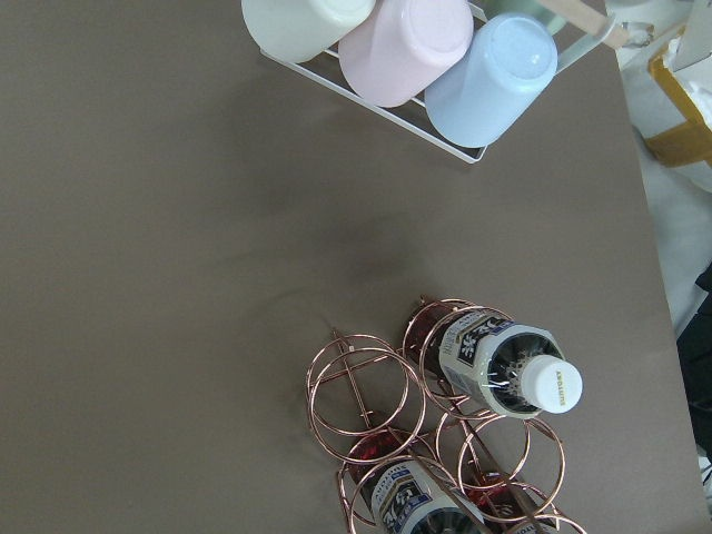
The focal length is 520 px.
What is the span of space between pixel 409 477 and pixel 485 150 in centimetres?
30.7

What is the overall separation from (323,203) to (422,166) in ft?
0.331

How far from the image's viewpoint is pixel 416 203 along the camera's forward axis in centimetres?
49.3

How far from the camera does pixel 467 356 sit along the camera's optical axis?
1.116ft

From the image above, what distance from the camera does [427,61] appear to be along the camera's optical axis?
34.8 cm

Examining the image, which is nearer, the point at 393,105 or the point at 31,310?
the point at 393,105

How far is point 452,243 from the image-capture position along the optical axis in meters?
0.498

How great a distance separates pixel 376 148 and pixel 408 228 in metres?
0.081

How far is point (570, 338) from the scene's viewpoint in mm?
518

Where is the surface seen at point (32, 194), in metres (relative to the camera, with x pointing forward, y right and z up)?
(0.448, -0.281, 0.066)

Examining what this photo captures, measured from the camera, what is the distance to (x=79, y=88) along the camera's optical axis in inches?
17.76

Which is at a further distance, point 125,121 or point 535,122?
point 535,122

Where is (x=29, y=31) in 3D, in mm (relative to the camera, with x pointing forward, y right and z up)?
(444, -283, 206)

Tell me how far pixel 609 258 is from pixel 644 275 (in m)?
0.043

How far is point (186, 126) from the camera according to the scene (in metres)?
0.463

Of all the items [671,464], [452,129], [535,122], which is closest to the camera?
[452,129]

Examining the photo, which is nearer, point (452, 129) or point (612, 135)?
point (452, 129)

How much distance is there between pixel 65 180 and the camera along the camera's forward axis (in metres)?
0.451

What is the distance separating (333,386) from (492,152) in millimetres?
271

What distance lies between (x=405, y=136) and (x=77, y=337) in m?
0.348

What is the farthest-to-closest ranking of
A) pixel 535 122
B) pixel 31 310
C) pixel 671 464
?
pixel 671 464 > pixel 535 122 > pixel 31 310

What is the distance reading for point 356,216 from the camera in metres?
0.485

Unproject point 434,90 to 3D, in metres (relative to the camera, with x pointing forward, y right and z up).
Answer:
(0.389, 0.059, 0.135)
